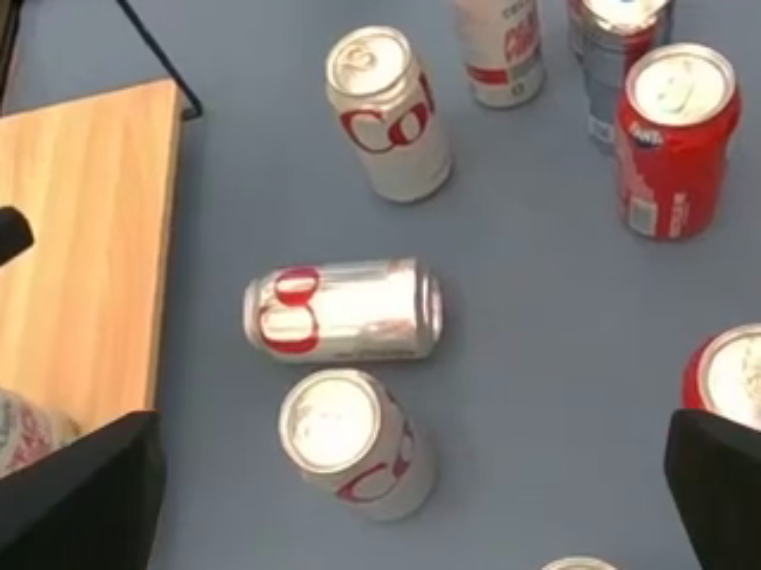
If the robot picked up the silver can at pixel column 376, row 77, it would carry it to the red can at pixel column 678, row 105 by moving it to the right in the frame.
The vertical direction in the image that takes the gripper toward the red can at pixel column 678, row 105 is up.
